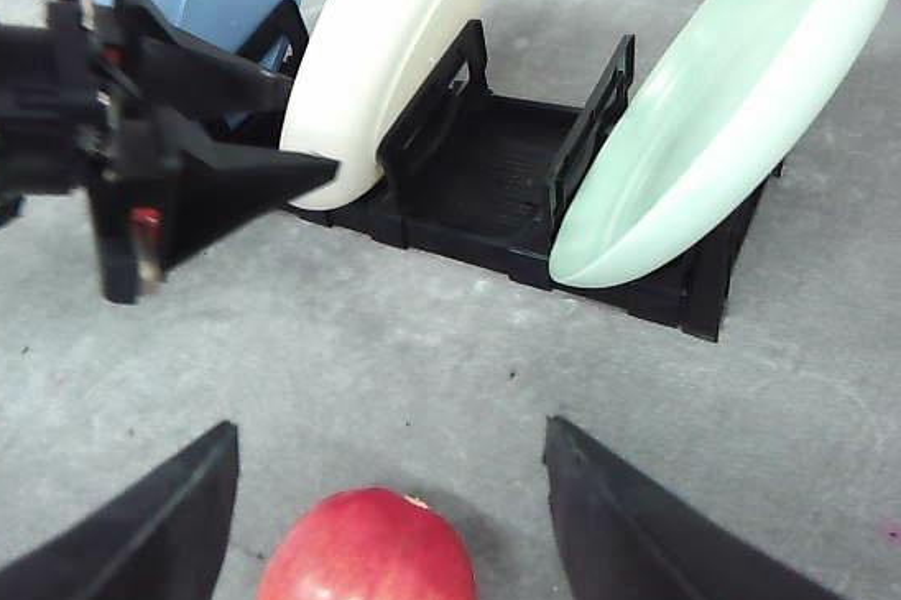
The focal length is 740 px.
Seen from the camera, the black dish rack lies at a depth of 17.1 inches.
